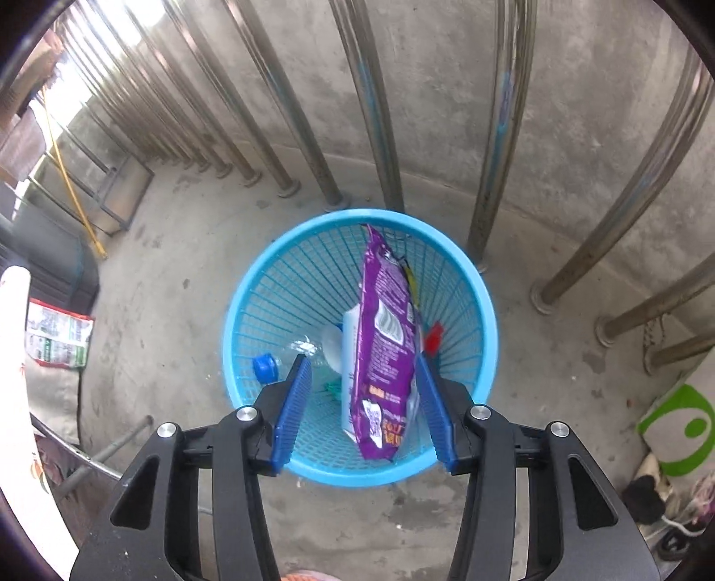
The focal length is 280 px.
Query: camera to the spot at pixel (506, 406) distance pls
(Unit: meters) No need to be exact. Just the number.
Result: 0.37
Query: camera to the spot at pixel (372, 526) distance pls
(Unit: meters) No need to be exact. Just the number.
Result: 0.33
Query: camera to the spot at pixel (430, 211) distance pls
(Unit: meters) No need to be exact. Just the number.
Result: 0.49
